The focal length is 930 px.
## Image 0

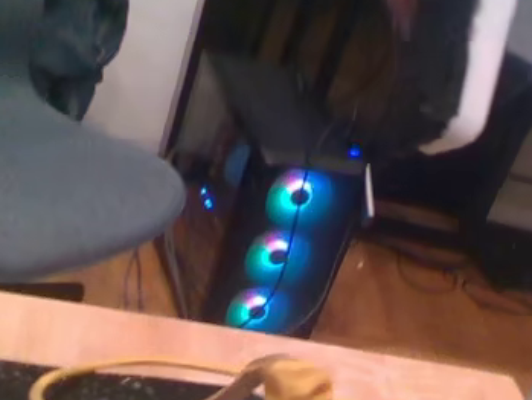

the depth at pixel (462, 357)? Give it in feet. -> 6.4
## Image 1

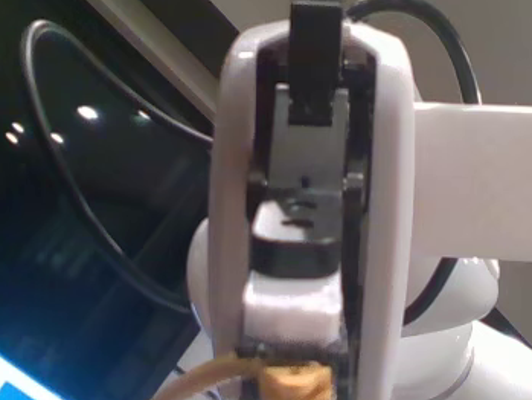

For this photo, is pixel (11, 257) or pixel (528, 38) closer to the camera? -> pixel (528, 38)
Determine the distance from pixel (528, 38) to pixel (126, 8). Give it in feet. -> 3.8
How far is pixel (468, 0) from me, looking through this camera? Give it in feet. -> 8.1
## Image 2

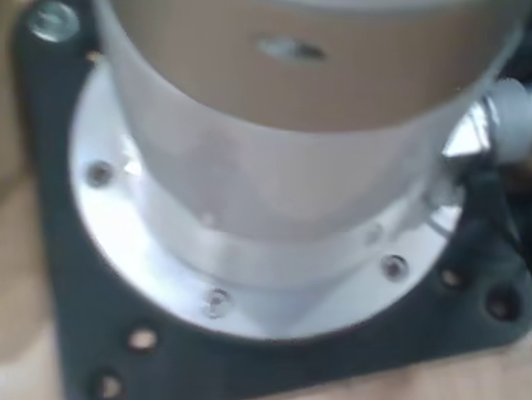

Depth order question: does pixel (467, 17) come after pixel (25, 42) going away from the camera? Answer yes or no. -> no
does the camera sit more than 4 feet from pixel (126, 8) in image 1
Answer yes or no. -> yes
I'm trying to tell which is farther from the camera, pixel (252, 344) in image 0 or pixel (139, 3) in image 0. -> pixel (139, 3) in image 0
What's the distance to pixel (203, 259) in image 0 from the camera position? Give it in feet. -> 5.8
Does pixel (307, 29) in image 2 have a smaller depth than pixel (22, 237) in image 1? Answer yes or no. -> yes
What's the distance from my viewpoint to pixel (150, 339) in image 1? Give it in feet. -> 10.0
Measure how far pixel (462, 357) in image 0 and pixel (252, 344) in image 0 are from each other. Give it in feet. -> 4.4
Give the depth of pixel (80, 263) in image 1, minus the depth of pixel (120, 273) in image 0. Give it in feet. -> 3.7
